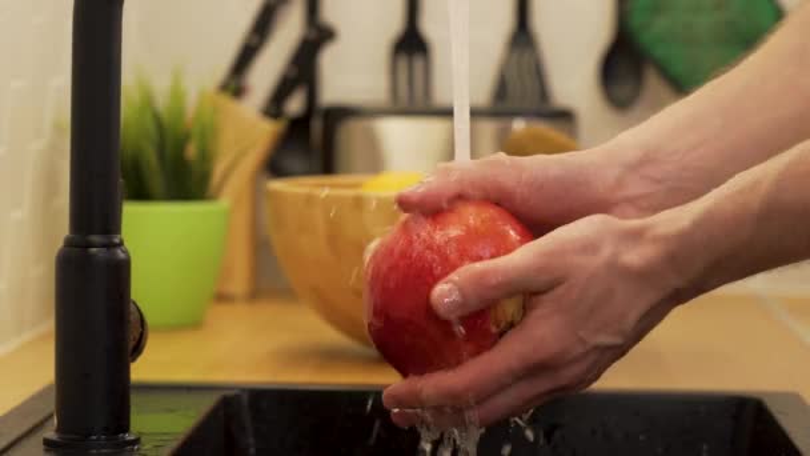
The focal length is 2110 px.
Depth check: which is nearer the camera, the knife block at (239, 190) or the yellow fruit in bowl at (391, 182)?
yellow fruit in bowl
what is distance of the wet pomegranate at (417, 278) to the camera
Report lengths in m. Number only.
1.27
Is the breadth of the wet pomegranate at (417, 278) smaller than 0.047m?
No.
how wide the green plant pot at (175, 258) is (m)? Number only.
0.11
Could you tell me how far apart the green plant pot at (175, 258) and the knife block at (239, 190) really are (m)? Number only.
0.25
